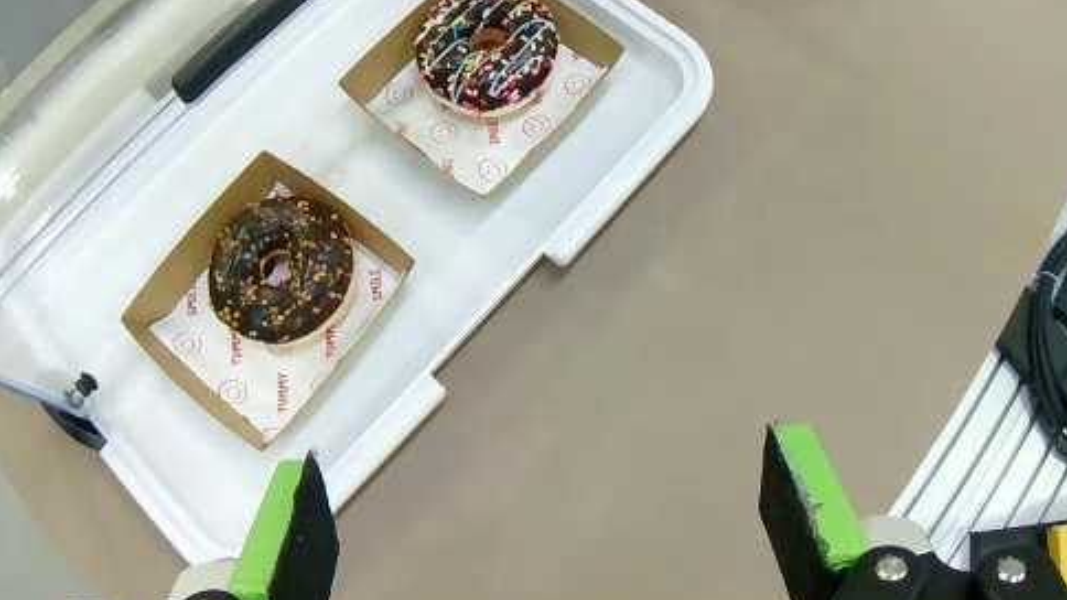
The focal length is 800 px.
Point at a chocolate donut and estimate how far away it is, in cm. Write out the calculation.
Location: (296, 234)
Edge pixels: (281, 199), (281, 343)
Span in pixels = 343 − 199 = 144 px
Physical span ≈ 8.7 cm
Distance = focal length × physical span ÷ span in pixels = 800 × 8.7 ÷ 144 = 48.3 cm
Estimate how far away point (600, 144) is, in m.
0.51
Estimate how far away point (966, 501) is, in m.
0.57
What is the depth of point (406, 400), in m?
0.44
